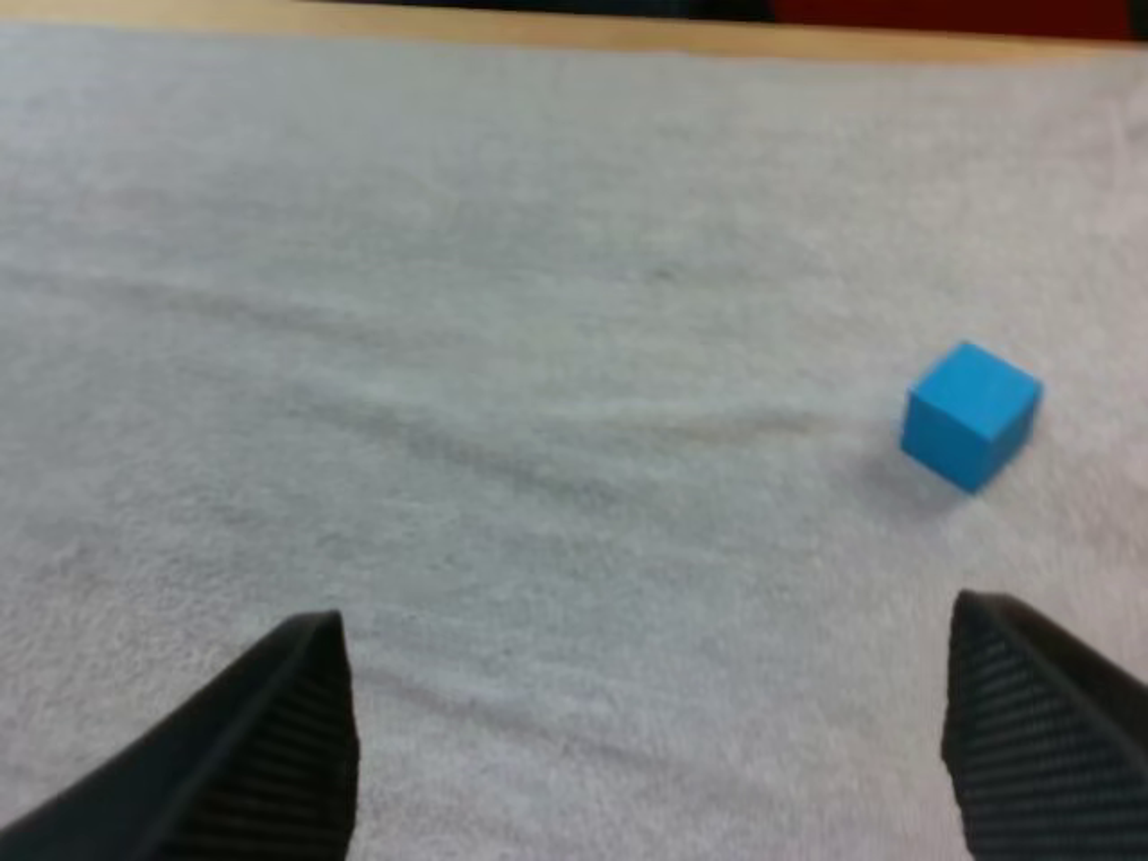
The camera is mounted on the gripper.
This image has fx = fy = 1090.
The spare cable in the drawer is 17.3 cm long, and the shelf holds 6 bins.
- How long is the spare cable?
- The spare cable is 17.3 cm long.
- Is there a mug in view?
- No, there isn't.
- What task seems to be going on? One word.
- Picking
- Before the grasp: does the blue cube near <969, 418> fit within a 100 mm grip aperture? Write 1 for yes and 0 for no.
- 1
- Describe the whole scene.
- A small blue cube sits on the right side of a wrinkled grey surface. Two dark, ridged gripper fingers show at the bottom corners. A light tan strip runs along the top, with dark and red areas beyond it.
